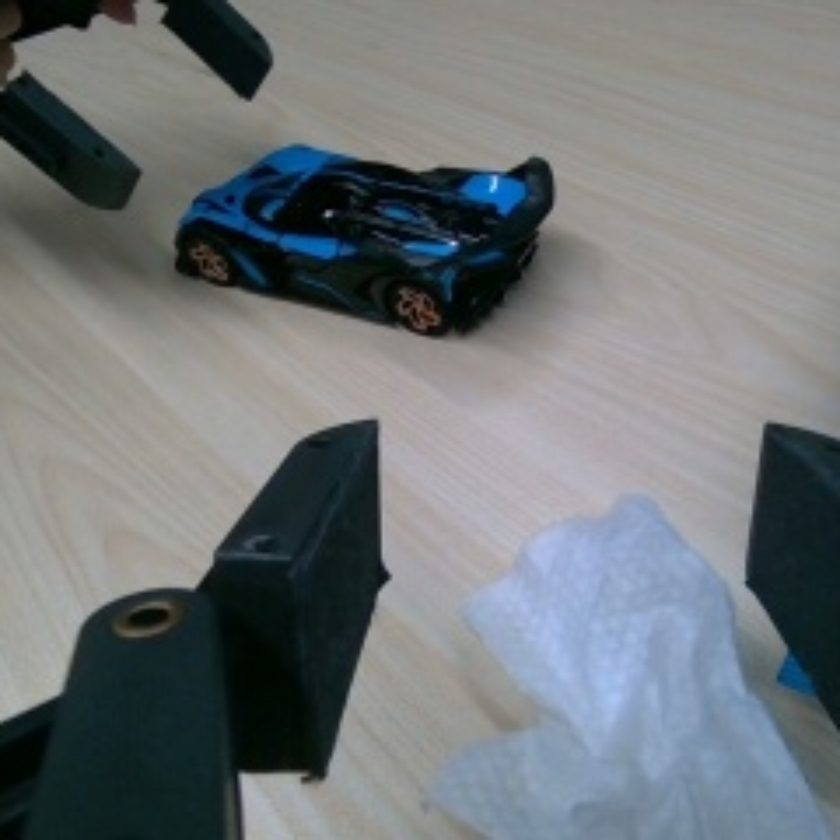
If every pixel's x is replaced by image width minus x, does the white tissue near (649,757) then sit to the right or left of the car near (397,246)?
Left.
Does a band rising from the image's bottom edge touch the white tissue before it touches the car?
Yes.
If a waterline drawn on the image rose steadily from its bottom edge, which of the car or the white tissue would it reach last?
The car.
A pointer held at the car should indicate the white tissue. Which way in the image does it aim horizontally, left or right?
Right.
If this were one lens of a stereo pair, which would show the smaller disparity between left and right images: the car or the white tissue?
The car.
